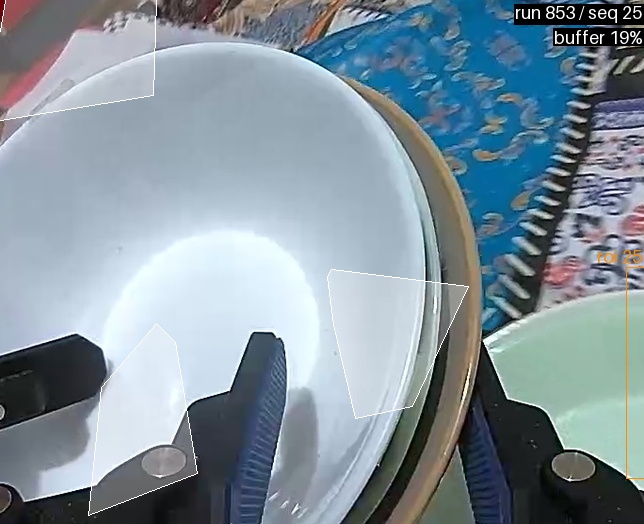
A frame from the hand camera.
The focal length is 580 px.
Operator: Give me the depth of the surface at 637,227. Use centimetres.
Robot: About 21.7 centimeters.
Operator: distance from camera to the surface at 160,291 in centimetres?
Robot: I'd say 17.2 centimeters.
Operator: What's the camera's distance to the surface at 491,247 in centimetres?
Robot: Looks like 25.3 centimeters.
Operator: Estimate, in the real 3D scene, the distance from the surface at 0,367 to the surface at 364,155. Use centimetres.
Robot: I get 11.0 centimeters.
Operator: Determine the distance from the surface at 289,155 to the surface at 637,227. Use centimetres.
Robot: That's roughly 15.7 centimeters.
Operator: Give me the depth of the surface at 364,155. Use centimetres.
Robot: It's roughly 12.1 centimeters from the lens.
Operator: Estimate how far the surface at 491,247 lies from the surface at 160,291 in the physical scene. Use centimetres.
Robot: Roughly 15.0 centimeters in a straight line.
